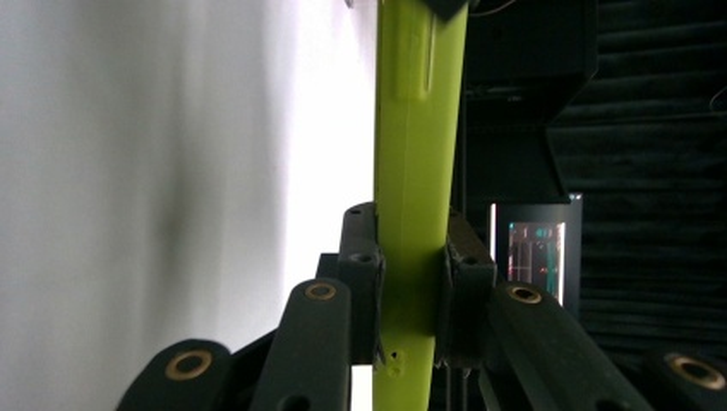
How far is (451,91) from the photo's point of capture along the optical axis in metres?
0.073

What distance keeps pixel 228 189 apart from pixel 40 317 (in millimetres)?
87

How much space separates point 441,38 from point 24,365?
0.120 m

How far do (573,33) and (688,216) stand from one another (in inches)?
38.60

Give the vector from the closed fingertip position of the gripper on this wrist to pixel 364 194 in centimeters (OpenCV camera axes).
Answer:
(-0.7, -1.8, 28.7)

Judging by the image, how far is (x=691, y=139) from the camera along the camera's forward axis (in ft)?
4.797

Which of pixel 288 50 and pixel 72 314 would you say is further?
pixel 288 50

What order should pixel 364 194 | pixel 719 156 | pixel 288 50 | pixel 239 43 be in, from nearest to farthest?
pixel 239 43 < pixel 288 50 < pixel 364 194 < pixel 719 156

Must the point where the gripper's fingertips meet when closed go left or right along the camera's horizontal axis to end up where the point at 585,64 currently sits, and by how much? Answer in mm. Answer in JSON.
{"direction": "right", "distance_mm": 615}

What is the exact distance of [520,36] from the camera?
109.8 cm

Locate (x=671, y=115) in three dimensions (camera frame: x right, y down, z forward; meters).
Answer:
(1.224, -0.357, 1.468)

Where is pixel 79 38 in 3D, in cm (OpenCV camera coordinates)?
(-7.9, -4.7, 10.3)

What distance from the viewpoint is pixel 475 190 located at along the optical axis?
4.268ft

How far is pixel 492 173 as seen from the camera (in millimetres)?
1312

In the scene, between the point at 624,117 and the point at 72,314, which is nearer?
the point at 72,314

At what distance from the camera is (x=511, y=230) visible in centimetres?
126.9

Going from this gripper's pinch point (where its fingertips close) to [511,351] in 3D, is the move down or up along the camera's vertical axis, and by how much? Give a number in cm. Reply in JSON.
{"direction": "down", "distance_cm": 1.8}

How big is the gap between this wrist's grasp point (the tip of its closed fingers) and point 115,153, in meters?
0.088

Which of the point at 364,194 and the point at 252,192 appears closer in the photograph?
the point at 252,192

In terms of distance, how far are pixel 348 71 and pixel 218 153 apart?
0.219 metres

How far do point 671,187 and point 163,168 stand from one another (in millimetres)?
1877

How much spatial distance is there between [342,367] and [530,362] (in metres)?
0.028

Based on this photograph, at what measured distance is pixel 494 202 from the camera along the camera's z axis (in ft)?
4.151

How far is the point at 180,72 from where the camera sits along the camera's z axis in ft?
0.460

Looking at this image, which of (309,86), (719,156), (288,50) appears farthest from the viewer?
(719,156)

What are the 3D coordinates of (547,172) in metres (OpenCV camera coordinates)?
(0.631, -0.113, 1.267)

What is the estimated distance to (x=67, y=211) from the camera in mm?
99
